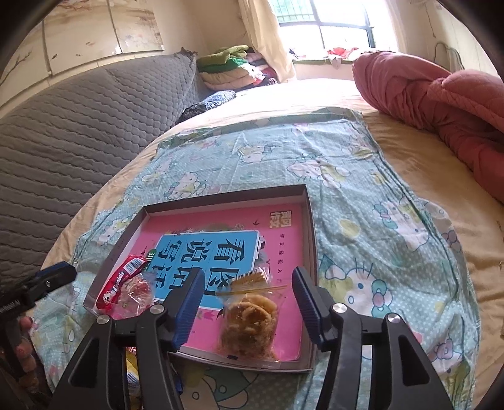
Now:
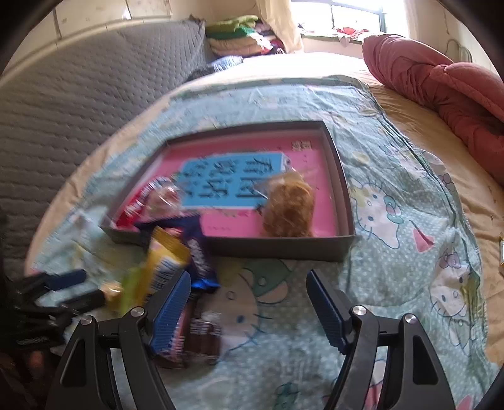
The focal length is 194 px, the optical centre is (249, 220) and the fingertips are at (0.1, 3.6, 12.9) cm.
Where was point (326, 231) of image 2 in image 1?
[287, 353]
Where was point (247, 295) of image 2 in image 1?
[210, 398]
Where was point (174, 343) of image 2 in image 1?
out of view
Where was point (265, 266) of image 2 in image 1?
[224, 377]
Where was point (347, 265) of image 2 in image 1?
[309, 381]
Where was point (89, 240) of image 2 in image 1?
[77, 314]
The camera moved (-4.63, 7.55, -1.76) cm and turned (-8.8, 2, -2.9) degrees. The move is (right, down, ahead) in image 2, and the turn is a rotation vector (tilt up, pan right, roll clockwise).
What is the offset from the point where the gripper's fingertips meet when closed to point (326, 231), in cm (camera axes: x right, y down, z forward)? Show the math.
Same point in image 1: (287, 353)
Lens distortion: too large to triangulate
Estimated depth ≈ 17.0 cm
Right of the camera ≈ 7.1 cm
Down from the camera ≈ 1.0 cm
From the fingertips = (right, down, depth) - fingertips = (7.1, 1.0, 17.0) - (0.1, 3.6, 12.9) = (7.0, -2.6, 4.1) cm
Between the fingers? no
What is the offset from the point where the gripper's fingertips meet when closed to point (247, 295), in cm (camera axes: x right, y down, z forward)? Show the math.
Same point in image 1: (210, 398)
Lens distortion: too large to triangulate
Estimated depth ≈ 15.6 cm
Right of the camera ≈ -0.2 cm
Down from the camera ≈ 6.3 cm
From the fingertips = (right, down, depth) - fingertips = (-0.2, 6.3, 15.6) - (0.1, 3.6, 12.9) = (-0.3, 2.7, 2.7) cm
Between the fingers? no
